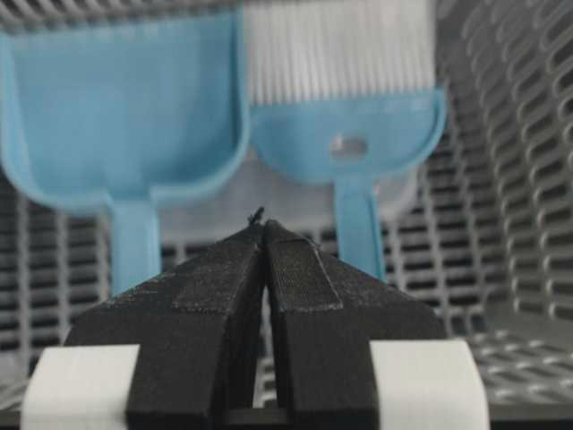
The camera's distance to the point at (560, 74) comes out to 0.345m.
The depth of the point at (531, 98) is 0.374m.
The depth at the point at (106, 123) is 0.373m.
From where the picture was taken, the point at (90, 236) is about 0.420m away.
